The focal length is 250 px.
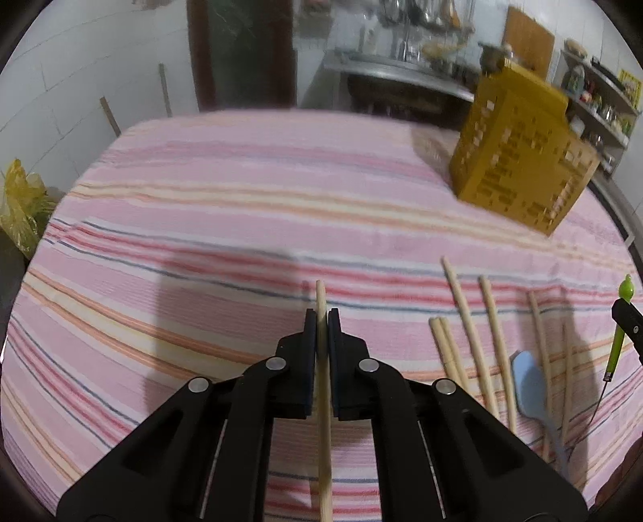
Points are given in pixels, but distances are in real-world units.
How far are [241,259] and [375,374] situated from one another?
12.6 cm

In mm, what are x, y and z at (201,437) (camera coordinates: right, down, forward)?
(-30, 46, 45)

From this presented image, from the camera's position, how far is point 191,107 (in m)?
1.28

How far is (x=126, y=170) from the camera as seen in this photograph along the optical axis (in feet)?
0.74

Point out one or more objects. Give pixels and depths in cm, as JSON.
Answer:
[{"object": "chopstick", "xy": [323, 421], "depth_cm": 9.5}]

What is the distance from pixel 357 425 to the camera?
10.9cm

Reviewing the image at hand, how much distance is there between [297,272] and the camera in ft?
0.54

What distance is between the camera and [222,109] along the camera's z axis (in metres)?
1.34

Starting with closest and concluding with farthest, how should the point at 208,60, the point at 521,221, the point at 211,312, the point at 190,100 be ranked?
the point at 211,312 < the point at 521,221 < the point at 208,60 < the point at 190,100

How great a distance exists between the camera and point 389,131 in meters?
0.30

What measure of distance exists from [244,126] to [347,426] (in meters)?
0.34

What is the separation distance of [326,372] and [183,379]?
8.3 centimetres

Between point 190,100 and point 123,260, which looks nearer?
point 123,260

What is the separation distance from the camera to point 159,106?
44.56 inches

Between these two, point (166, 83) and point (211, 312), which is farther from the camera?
point (166, 83)

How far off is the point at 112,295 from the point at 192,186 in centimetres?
12.5

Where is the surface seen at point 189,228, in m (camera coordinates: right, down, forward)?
(-0.106, -0.022, 0.179)

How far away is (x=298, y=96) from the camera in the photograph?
126.6 cm
